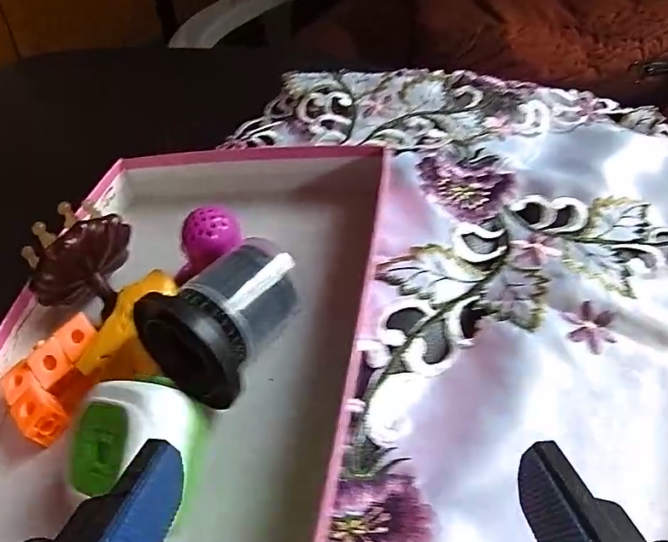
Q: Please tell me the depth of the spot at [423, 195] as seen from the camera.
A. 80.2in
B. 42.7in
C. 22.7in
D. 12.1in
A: D
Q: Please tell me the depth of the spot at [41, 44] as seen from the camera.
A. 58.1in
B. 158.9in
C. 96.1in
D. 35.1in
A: D
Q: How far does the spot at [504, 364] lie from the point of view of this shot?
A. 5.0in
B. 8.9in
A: B
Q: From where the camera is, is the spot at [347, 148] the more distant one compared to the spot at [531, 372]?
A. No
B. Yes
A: B
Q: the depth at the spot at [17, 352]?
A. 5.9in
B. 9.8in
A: B
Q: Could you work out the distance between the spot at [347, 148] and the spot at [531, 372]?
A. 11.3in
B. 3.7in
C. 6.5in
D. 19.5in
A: C
